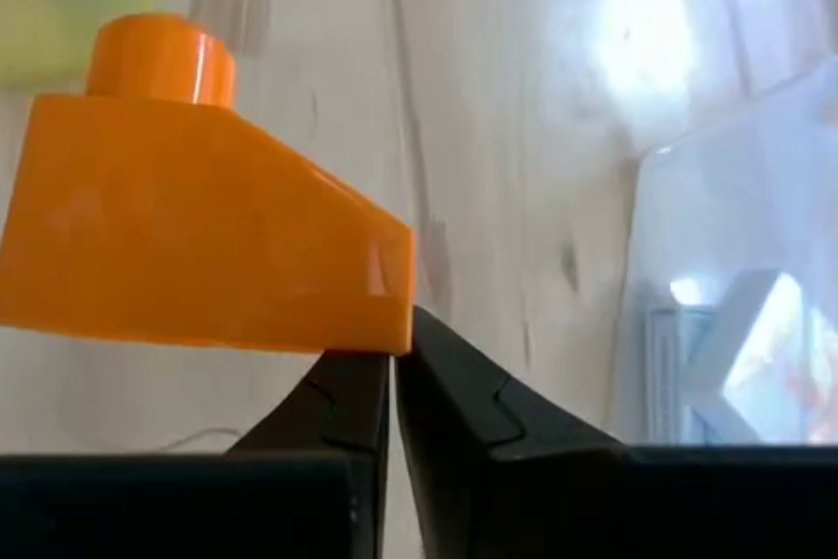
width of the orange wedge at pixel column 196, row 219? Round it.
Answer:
Side to side, the width of the orange wedge at pixel column 196, row 219 is about 5 centimeters.
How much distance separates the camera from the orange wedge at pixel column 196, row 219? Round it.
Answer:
The orange wedge at pixel column 196, row 219 sits 9 centimeters from the camera.
